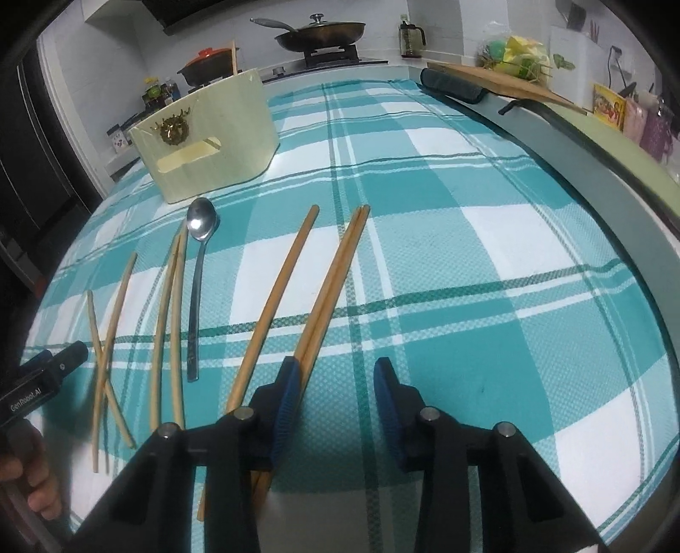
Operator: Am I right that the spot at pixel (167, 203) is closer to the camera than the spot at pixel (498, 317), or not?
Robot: nope
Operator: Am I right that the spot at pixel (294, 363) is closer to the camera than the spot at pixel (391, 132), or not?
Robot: yep
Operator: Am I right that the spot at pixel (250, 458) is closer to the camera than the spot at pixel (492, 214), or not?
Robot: yep
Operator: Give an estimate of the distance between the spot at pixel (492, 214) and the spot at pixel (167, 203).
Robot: 37.9 centimeters
